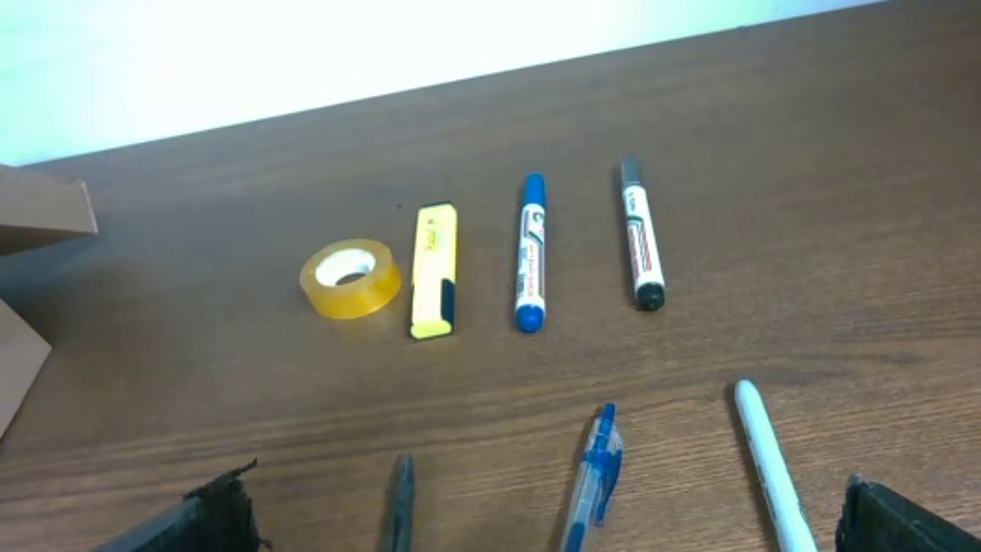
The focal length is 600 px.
Q: By how much, and which way, is the yellow highlighter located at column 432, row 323 off to the side of the gripper, in cm? A rough figure will do. Format: JSON Positive means left.
A: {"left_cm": 7}
Q: My fingers vs the tape roll: how far apart, left to right, in cm? A rough figure will do. Format: JSON Positive means left.
A: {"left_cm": 12}
Q: Is the tape roll still farther away than 10cm along the line the tool tip is pointing? Format: JSON
A: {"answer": true}
